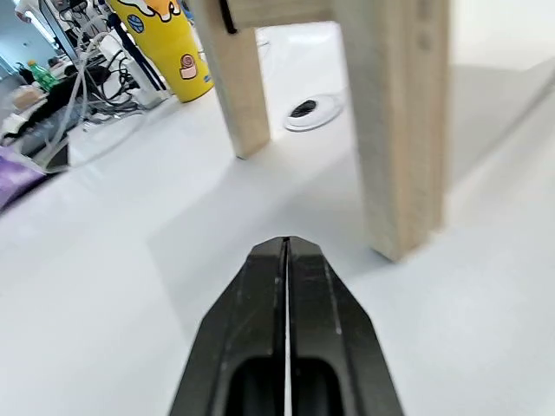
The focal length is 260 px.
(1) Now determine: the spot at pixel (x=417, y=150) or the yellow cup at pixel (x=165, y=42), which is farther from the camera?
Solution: yellow cup at pixel (x=165, y=42)
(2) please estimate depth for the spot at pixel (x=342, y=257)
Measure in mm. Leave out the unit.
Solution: 144
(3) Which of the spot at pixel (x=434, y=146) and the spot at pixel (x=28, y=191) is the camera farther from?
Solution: spot at pixel (x=28, y=191)
